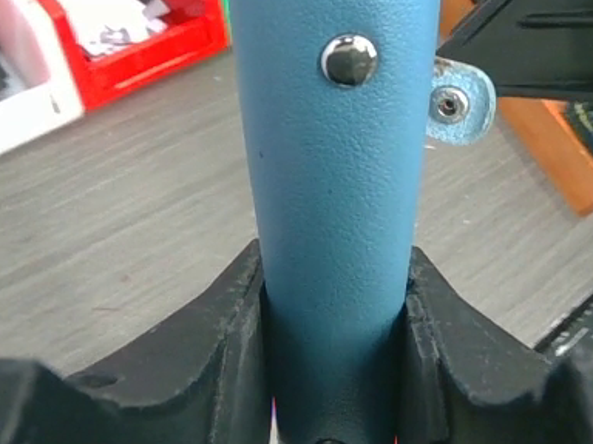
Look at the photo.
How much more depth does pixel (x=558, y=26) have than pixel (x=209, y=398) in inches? 4.6 in.
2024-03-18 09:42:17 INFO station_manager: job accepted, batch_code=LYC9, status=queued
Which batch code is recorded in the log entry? Batch code LYC9
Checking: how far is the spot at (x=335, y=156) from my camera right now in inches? 3.3 in.
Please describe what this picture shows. A black gripper holds a smooth blue object with a metallic rivet above a greyish surface, with a red container at the upper left and an orange-brown object at the right.
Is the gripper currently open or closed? The gripper's fingers are closed around the blue object.
